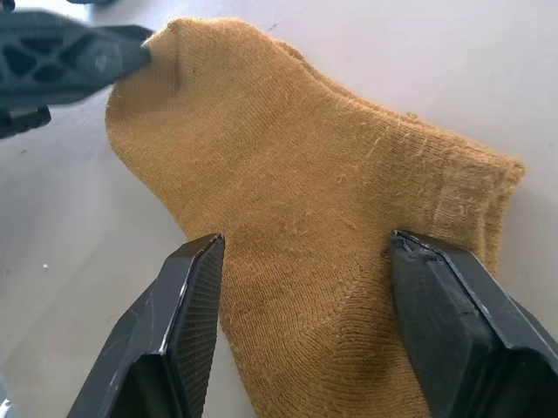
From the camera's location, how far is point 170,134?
0.14 meters

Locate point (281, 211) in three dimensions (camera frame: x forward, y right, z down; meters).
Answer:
(0.107, 0.002, 0.001)

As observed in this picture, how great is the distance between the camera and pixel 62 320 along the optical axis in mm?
148

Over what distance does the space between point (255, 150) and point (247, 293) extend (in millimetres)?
48

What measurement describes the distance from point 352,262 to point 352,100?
0.05 metres

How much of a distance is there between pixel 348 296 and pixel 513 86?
88mm

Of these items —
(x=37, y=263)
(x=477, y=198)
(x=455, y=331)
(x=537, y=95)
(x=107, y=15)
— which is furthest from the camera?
(x=107, y=15)

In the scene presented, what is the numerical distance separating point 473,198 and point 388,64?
71mm

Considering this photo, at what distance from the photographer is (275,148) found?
11.6 cm

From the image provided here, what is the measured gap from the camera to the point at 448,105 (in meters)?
0.11

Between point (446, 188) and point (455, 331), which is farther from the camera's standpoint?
point (446, 188)

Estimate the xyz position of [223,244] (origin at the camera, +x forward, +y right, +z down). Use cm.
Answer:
(10.0, -1.5, 1.0)

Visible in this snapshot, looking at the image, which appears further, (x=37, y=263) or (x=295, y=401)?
(x=37, y=263)

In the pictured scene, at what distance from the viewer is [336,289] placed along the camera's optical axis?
0.09m

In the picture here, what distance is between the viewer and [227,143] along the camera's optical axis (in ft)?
0.41

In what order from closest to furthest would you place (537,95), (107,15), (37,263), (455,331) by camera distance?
1. (455,331)
2. (537,95)
3. (37,263)
4. (107,15)

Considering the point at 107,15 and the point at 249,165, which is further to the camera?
the point at 107,15

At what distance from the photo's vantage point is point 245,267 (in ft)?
0.34

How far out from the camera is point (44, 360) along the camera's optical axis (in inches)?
5.63

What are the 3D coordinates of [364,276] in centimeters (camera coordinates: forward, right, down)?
(9.3, 2.5, 1.8)

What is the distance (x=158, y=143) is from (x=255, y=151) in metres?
0.05

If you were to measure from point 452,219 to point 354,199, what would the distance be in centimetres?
2.6

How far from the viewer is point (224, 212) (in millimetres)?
115
